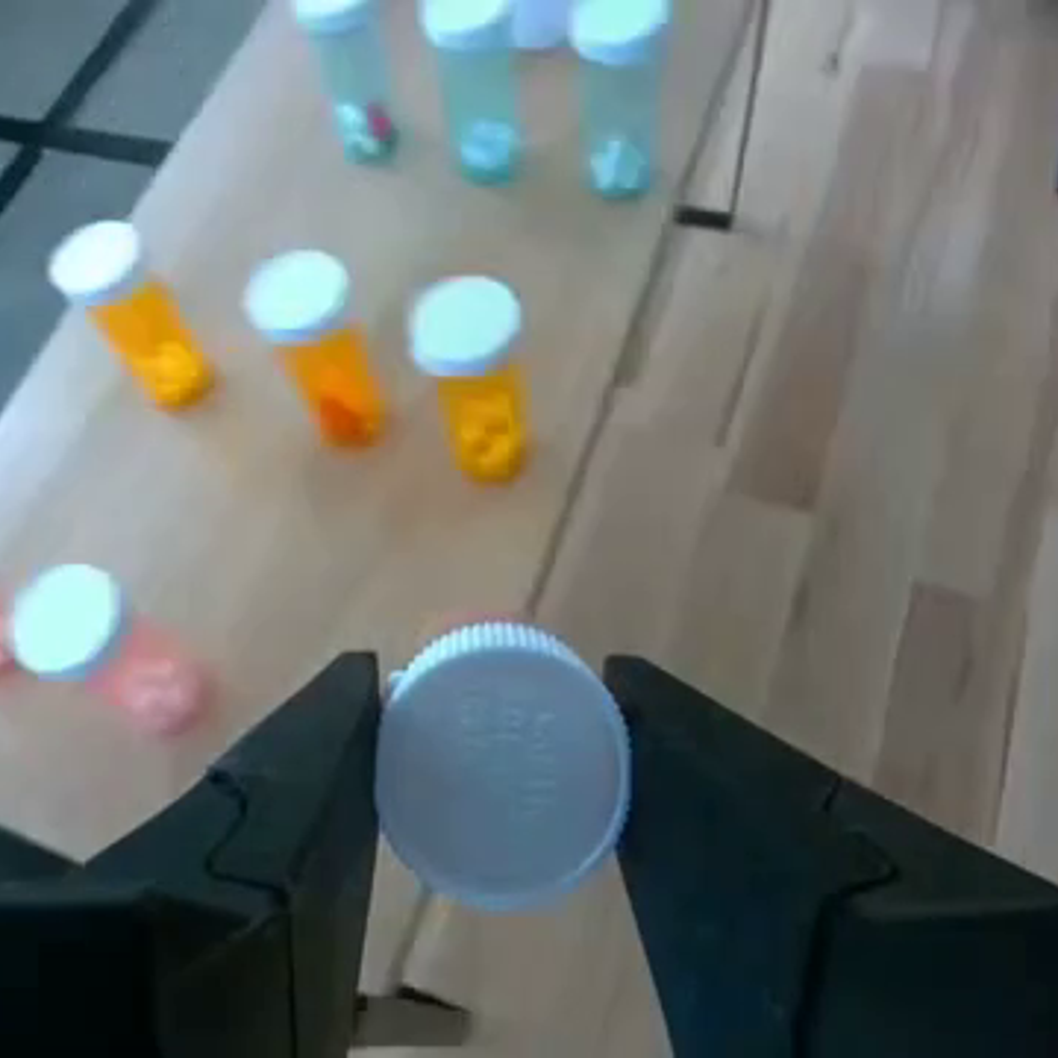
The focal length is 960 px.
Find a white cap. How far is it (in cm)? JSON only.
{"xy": [504, 747], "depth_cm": 9.1}
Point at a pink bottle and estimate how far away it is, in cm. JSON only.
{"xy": [83, 642], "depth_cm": 20.9}
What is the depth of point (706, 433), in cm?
43.7
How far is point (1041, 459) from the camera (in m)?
0.40
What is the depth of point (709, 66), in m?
0.34
